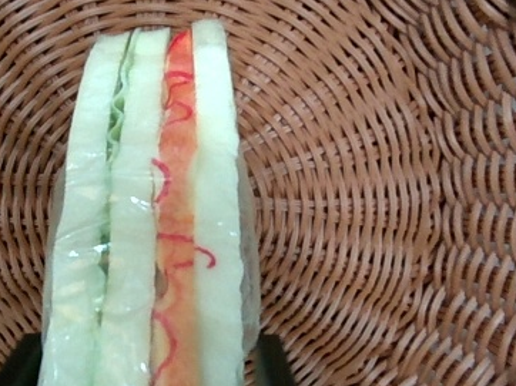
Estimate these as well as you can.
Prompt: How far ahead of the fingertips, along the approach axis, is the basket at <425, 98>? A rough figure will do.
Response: 0.06 metres.

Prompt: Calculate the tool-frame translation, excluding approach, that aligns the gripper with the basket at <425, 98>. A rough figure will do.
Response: Move 0.10 metres right and 0.07 metres up.

